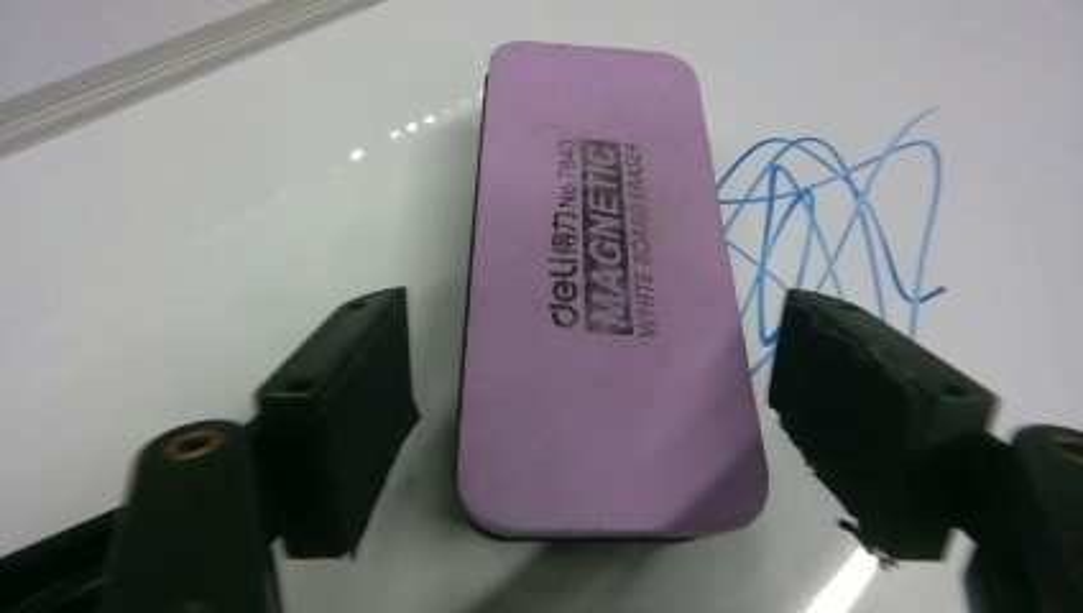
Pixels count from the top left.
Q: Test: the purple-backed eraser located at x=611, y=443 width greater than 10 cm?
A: No.
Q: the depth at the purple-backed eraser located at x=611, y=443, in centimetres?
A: Roughly 8.0 cm from the viewpoint.
